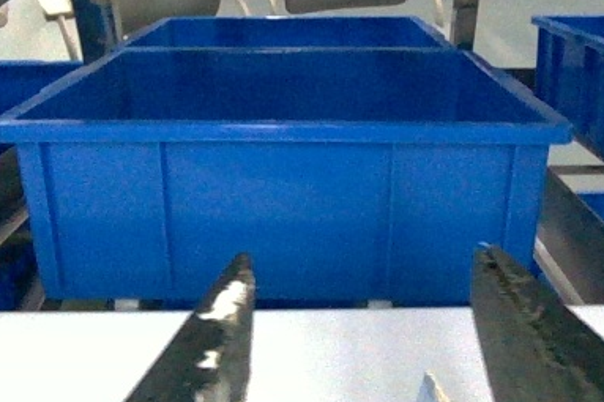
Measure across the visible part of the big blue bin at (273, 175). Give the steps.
Real size: about 43.0 cm
Edges: (22, 174), (542, 177)
Apparent size = sqrt((542 - 22)^2 + (177 - 174)^2) = 520 px
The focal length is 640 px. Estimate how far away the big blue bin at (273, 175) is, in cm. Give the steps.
Distance = focal length * real size / apparent size = 640 * 43.0 / 520 = 52.9 cm
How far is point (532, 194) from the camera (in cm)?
53.1
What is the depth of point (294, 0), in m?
1.730
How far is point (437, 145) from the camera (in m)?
0.511
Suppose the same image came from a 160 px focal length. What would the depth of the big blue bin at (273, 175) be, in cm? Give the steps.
Distance = focal length * real size / apparent size = 160 * 43.0 / 520 = 13.2 cm
